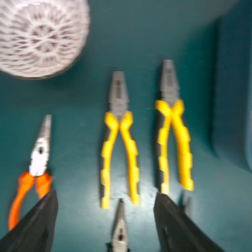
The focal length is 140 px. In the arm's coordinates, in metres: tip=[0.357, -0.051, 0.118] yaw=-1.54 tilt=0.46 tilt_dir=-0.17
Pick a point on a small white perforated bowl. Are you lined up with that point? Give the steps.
Small white perforated bowl: at (26, 37)
Going straight down, the gripper lands at: (98, 158)
Offset right in the image ≈ -0.090 m
Offset up in the image ≈ 0.147 m
Image right, in the arm's axes = (cos(yaw), sin(yaw)) = (cos(-1.54), sin(-1.54)) = (0.031, -1.000)
Image up, in the arm's axes = (-sin(yaw), cos(yaw)) = (1.000, 0.031)
Move = offset right · image right + offset up · image up = -0.090 · (0.031, -1.000) + 0.147 · (1.000, 0.031) = (0.144, 0.095) m
Target = tip + move = (0.357, -0.051) + (0.144, 0.095) = (0.501, 0.044) m
Length of the move = √(0.144² + 0.095²) = 0.173 m
Lined up (within 0.02 m)? 0.173 ≥ 0.02, so no
